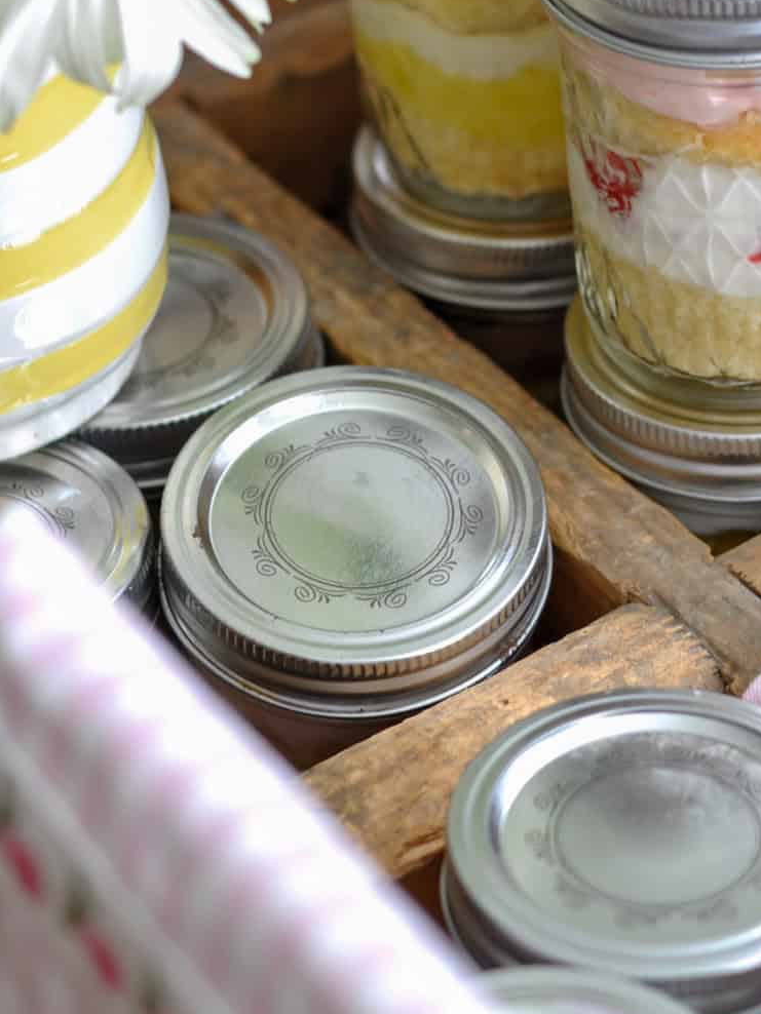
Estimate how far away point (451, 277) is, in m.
0.991
